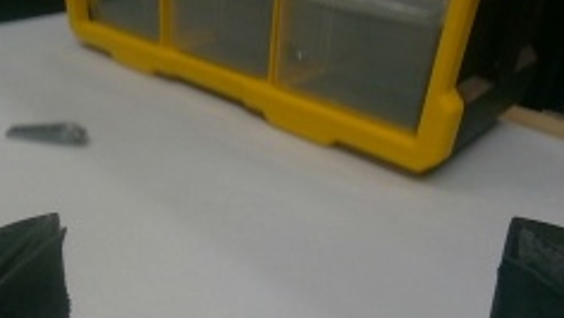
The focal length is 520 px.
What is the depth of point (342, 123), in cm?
33.7
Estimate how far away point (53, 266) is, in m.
0.088
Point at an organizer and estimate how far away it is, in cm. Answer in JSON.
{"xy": [314, 20], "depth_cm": 33.6}
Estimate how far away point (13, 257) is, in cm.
7.8
